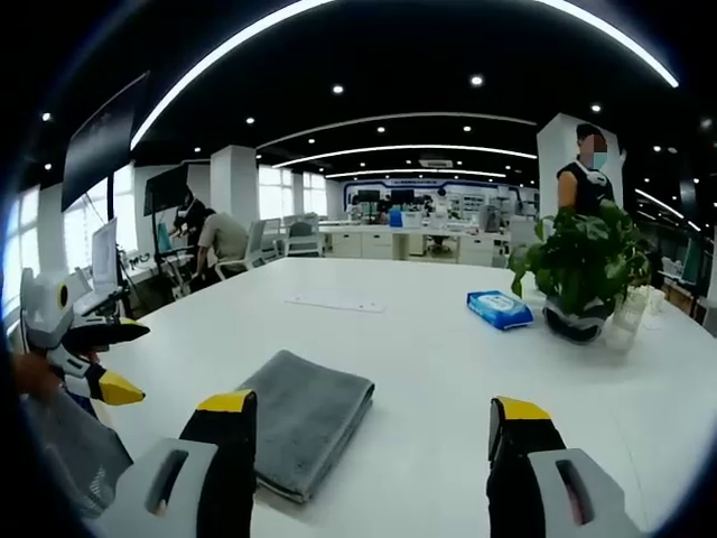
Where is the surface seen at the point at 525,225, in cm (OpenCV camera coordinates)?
(151.2, -58.1, 185.2)

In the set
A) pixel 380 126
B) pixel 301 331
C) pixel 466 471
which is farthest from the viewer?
pixel 380 126

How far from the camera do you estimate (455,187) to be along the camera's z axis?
5342 mm

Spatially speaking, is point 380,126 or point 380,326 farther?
point 380,126

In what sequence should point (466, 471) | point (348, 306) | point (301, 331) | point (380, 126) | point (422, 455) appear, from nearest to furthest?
1. point (466, 471)
2. point (422, 455)
3. point (301, 331)
4. point (348, 306)
5. point (380, 126)

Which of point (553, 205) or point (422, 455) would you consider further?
point (553, 205)

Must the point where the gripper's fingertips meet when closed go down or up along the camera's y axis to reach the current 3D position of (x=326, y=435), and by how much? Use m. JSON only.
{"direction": "down", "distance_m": 0.094}

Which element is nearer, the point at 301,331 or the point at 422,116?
the point at 301,331

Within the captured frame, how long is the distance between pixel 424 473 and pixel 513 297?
0.617 m

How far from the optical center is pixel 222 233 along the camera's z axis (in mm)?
1746

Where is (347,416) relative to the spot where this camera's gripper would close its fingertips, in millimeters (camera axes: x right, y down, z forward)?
(-33, 84, 99)

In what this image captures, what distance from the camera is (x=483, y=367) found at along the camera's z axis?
0.350 metres

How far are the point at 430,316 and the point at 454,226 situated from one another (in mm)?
2926

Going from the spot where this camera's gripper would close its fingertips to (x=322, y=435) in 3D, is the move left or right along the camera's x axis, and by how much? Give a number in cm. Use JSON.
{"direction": "left", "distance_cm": 5.7}

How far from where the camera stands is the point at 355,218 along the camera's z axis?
5.378 metres

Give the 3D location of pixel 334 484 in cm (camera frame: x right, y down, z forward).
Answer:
(-3.4, 19.7, 17.2)

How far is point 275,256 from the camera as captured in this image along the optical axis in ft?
8.419

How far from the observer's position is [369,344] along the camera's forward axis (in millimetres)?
439

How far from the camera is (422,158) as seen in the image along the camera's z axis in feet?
17.014

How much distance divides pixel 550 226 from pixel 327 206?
561.0 centimetres

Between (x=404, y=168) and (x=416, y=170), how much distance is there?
0.286 meters

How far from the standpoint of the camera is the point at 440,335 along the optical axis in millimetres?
462

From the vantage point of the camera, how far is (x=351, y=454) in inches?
8.32

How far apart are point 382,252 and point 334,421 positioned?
8.388ft

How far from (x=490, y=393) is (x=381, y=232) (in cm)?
251.9

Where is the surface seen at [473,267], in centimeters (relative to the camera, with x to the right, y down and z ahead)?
(49.7, -9.0, 104.0)

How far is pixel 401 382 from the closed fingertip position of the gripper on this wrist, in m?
0.226
